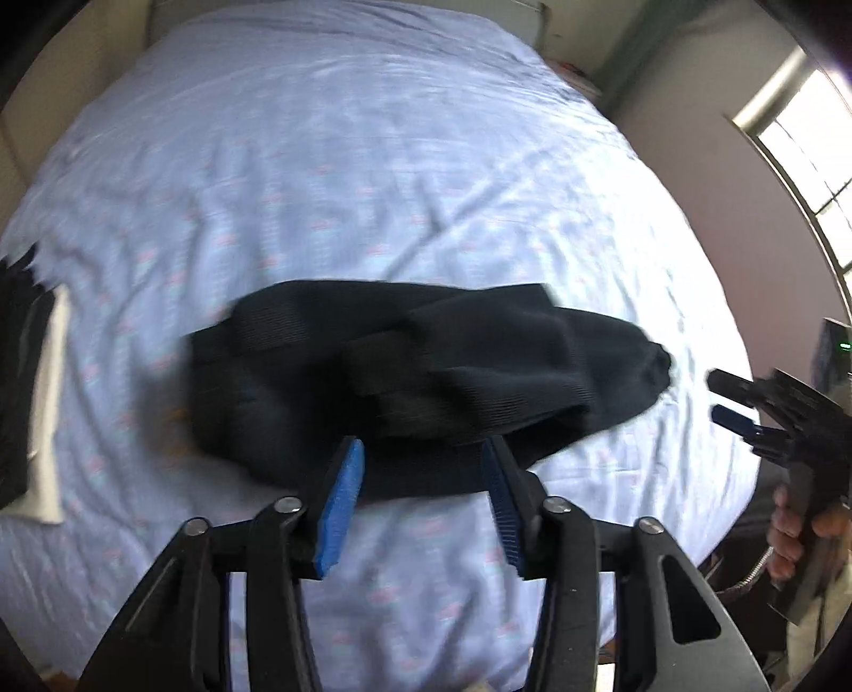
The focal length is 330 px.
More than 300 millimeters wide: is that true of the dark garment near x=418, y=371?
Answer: Nope.
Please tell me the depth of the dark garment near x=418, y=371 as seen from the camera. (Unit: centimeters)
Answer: 21.6 centimeters.
